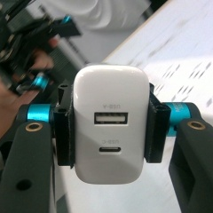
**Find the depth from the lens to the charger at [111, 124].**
3.3 in

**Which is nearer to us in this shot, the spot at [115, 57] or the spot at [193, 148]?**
The spot at [193, 148]

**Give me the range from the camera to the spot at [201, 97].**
8.0 in

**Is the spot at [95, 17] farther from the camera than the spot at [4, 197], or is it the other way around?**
The spot at [95, 17]

